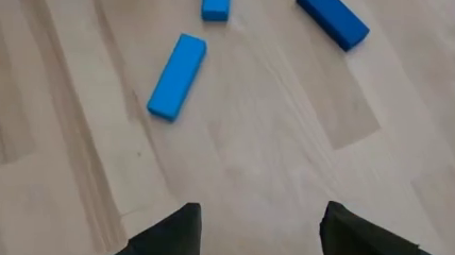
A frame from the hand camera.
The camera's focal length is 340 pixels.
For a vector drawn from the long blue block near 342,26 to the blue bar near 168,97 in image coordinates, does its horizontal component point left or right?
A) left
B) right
A
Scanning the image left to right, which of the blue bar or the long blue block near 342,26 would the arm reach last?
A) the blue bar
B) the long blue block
B
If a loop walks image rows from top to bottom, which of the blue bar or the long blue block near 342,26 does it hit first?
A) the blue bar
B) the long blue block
B
